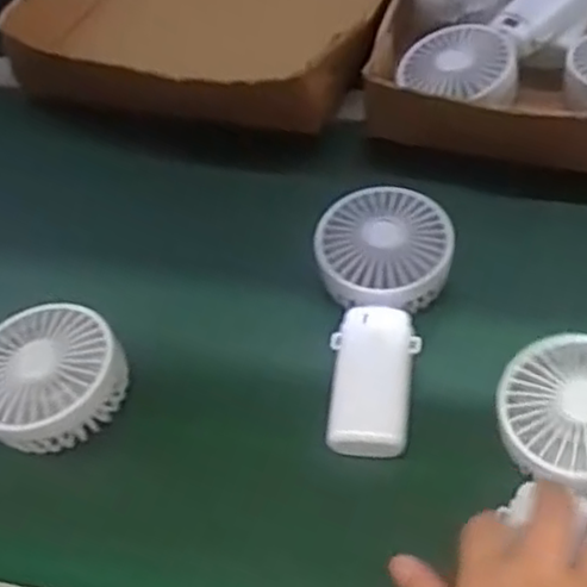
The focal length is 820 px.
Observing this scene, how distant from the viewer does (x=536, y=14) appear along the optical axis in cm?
61.4

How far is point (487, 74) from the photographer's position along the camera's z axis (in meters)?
0.590

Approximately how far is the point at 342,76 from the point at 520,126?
14.1 cm

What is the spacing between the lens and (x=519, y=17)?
2.028ft

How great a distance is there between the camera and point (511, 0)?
0.643 metres

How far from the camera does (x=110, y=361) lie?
1.597ft

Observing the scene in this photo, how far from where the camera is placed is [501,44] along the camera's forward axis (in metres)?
0.605

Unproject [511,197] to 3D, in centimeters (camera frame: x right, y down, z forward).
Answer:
(18.1, -7.9, 66.3)

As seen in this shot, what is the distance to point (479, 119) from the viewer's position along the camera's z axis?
1.928ft

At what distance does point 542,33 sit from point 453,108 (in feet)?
0.326

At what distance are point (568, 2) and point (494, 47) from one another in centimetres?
7.1

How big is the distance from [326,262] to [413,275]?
0.056 meters

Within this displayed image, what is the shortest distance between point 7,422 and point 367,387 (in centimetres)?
20.1

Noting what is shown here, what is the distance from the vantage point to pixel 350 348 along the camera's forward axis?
0.490m

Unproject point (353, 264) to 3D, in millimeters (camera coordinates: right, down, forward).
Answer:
(39, -18, 520)

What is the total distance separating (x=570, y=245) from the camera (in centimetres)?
63.9

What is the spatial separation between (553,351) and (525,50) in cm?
27.1

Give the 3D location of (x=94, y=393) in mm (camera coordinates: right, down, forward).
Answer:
(-112, 57, 480)
